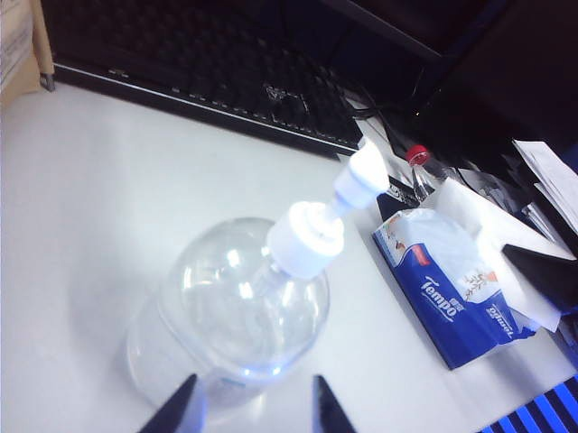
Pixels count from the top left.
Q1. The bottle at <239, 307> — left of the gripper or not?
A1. yes

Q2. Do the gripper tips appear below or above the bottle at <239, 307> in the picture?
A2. below

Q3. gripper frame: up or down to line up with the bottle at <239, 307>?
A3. down

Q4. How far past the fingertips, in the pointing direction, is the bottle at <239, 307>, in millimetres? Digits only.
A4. 75

